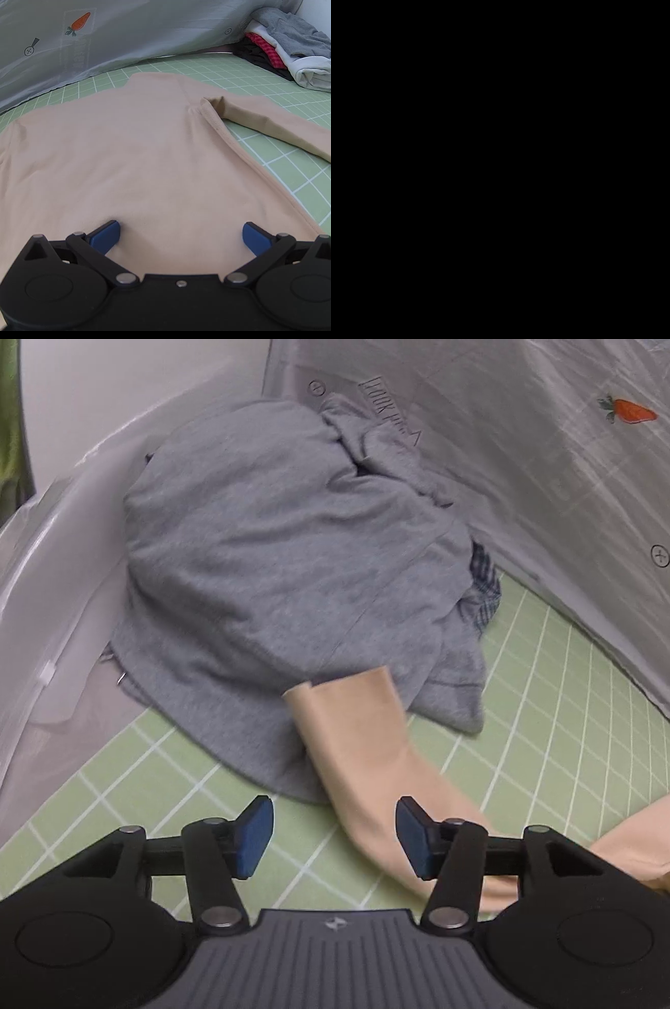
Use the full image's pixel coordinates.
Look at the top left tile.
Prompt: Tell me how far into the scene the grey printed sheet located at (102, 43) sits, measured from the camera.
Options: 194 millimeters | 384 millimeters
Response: 384 millimeters

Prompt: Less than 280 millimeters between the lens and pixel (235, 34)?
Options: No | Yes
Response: No

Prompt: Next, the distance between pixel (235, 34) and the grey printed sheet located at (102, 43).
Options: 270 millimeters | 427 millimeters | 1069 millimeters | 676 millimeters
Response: 427 millimeters

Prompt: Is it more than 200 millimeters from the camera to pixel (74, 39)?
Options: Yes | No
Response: Yes

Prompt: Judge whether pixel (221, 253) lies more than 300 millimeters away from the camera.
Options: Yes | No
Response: No

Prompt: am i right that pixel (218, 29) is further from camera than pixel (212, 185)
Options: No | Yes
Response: Yes

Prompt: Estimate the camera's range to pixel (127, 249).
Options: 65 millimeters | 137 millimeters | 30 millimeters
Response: 137 millimeters

